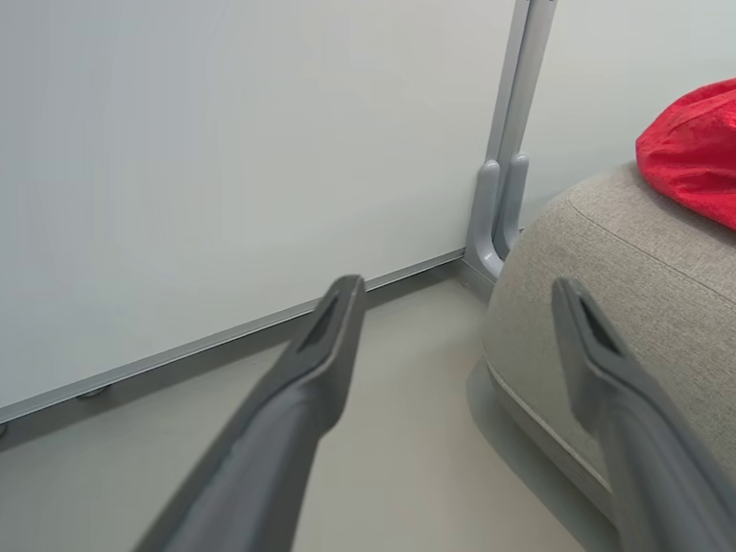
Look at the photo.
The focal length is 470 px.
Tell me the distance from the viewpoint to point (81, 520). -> Approx. 50.6 cm
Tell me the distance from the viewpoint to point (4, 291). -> Approx. 45.8 cm
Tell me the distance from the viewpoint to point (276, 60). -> Approx. 46.5 cm
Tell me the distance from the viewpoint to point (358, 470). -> Approx. 55.0 cm
